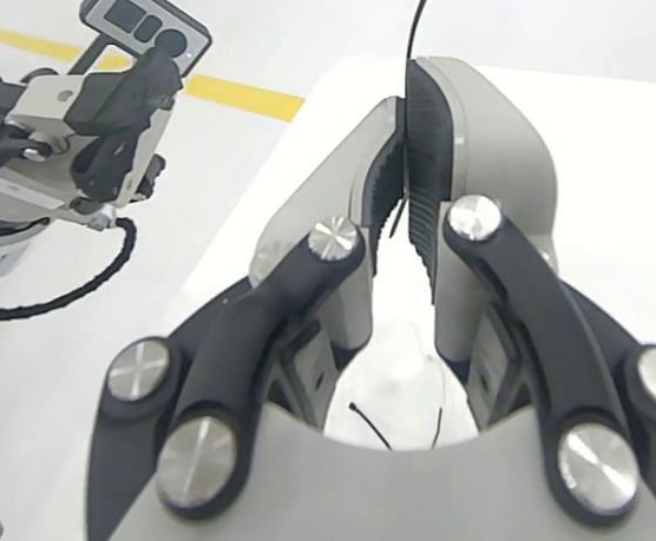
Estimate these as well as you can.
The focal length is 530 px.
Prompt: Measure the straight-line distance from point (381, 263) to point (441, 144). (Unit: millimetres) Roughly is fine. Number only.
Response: 415

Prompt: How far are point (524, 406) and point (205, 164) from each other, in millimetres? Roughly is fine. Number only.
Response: 1863

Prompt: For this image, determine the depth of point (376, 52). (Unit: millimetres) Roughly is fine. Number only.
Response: 1617

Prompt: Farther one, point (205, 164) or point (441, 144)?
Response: point (205, 164)

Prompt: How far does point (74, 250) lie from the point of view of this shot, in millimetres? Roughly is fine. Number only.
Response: 2019

